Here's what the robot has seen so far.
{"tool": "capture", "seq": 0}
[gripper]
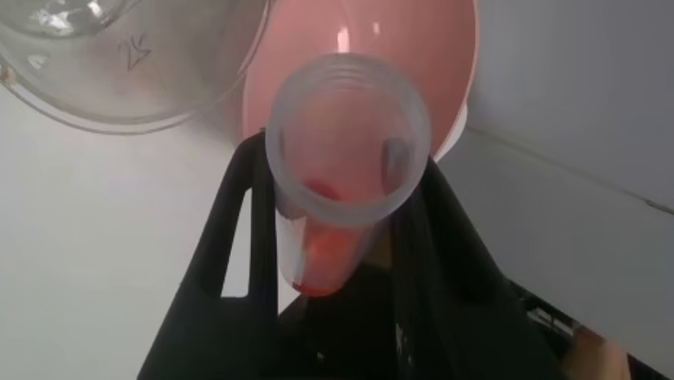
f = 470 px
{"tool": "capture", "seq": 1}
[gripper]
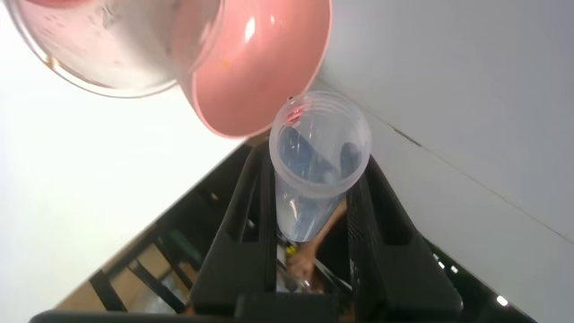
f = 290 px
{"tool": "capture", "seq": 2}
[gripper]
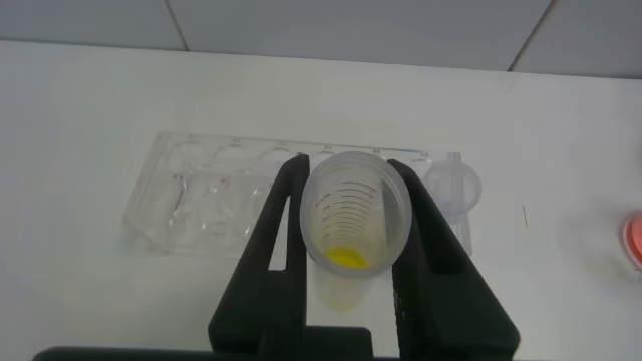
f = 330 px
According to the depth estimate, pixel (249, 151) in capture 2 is 33.4 cm from the camera.
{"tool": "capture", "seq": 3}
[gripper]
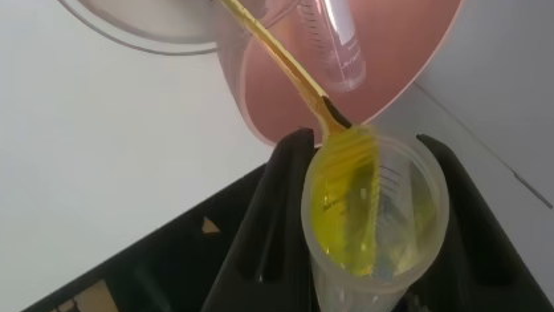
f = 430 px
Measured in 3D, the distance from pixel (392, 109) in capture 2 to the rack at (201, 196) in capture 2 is 22.2 cm.
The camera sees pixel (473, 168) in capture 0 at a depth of 52.3 cm.
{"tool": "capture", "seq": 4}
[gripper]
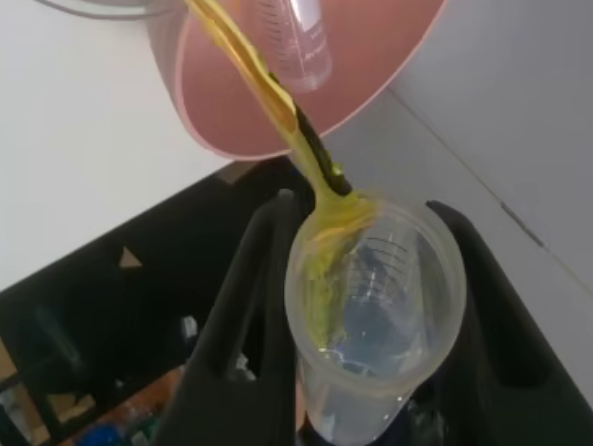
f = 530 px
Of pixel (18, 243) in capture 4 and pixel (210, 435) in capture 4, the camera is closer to pixel (210, 435) in capture 4.
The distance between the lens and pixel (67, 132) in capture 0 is 21.0 cm.
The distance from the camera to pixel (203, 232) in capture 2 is 29.2 cm.
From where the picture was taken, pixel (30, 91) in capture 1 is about 19.1 cm away.
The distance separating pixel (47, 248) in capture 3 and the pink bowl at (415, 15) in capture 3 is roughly 29.1 cm.
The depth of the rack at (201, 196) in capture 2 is 30.9 cm.
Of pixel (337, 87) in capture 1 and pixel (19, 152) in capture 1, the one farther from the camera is pixel (337, 87) in capture 1.
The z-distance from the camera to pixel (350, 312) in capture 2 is 26.3 cm.
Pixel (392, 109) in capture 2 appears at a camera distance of 36.3 cm.
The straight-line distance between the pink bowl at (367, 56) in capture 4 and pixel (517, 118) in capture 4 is 12.8 cm.
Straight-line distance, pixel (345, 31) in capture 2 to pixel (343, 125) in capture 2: 11.0 cm.
